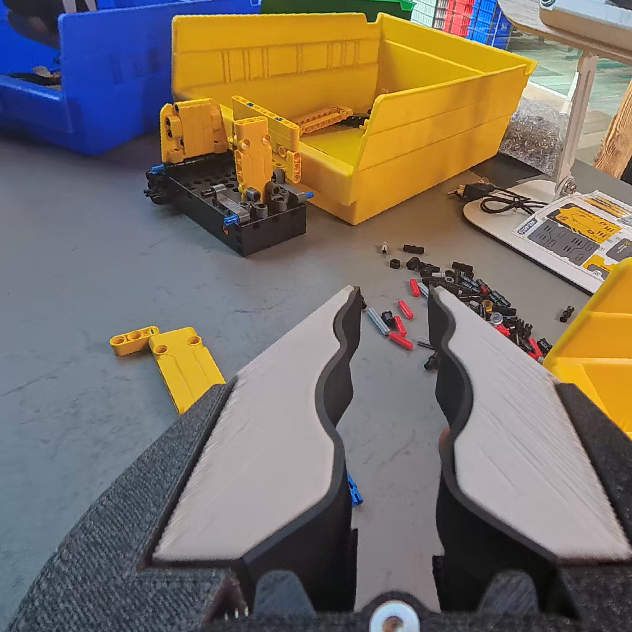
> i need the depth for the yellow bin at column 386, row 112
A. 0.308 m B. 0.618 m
A
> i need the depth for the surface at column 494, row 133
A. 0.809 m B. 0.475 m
B
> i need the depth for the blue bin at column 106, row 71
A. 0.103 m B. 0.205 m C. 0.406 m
C
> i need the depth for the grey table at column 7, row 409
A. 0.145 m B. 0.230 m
B
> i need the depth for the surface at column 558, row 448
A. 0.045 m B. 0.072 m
B
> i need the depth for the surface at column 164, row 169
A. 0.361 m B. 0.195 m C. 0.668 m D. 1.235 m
A
